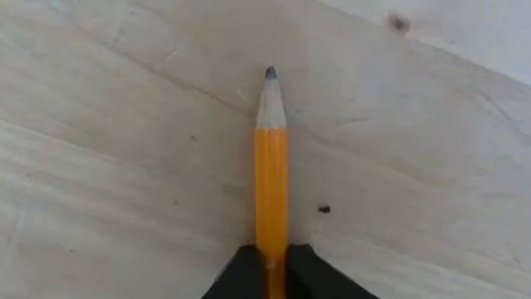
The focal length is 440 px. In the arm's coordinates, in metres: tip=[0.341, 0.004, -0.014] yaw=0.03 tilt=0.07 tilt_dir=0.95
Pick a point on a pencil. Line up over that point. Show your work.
Pencil: at (270, 135)
Where the gripper would land: (267, 258)
Error right in the picture ≈ -0.001 m
Error up in the picture ≈ 0.033 m
Picture right, in the arm's axes = (cos(yaw), sin(yaw)) = (cos(0.03), sin(0.03)) = (1.000, 0.030)
Picture up, in the arm's axes = (-sin(yaw), cos(yaw)) = (-0.030, 1.000)
Move = error right * picture right + error up * picture up = -0.001 * (1.000, 0.030) + 0.033 * (-0.030, 1.000) = (-0.002, 0.033) m
New position = tip + move = (0.341, 0.004) + (-0.002, 0.033) = (0.339, 0.037) m
Distance to move = sqrt((-0.002)^2 + 0.033^2) = 0.033 m
Lined up already (within 0.02 m)? 0.033 >= 0.02, so no
